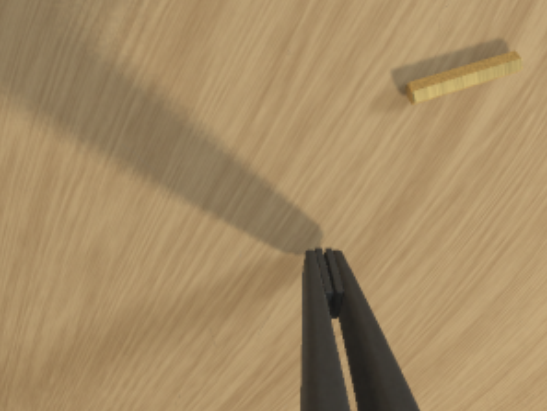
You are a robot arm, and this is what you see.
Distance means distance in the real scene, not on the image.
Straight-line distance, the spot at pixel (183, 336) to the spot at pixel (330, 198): 8.1 cm.
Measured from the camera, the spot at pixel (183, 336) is 17.2 cm away.
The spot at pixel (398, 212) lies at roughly 15.1 cm from the camera.
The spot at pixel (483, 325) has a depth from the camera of 18.7 cm.
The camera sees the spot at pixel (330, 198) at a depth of 14.6 cm.
